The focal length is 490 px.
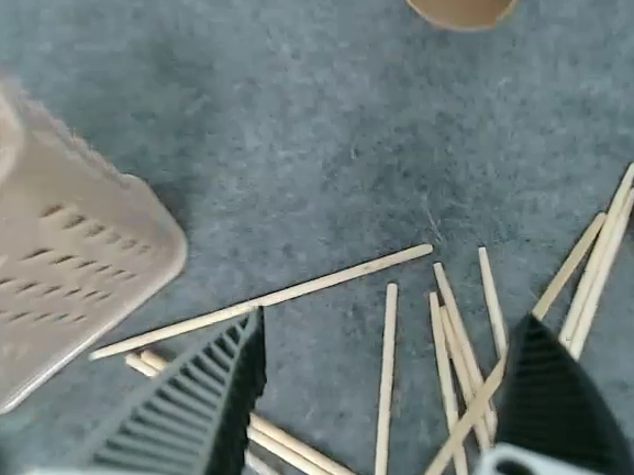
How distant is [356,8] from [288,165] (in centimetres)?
10.8

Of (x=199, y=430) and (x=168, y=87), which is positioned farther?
(x=168, y=87)

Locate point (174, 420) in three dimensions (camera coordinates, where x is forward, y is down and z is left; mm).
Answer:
(87, 32, 25)

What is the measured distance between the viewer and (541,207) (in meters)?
0.282

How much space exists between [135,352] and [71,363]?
38mm

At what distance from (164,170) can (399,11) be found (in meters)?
0.175

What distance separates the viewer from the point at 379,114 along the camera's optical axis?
29.8cm

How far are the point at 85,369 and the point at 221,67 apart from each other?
0.199m

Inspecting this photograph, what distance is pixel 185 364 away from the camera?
0.101m

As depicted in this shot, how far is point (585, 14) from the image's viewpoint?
29.9 centimetres

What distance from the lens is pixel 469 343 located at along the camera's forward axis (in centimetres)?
26.9

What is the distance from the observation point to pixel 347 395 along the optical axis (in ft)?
0.879

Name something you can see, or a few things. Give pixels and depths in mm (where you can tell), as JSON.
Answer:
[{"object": "chopsticks", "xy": [386, 389], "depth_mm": 265}, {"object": "basket", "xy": [68, 236]}]

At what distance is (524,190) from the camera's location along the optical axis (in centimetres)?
28.4

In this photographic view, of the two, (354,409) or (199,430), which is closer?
(199,430)

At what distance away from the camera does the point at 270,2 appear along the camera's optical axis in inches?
12.63

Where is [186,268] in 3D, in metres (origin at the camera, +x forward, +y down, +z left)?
(0.290, 0.018, 0.076)
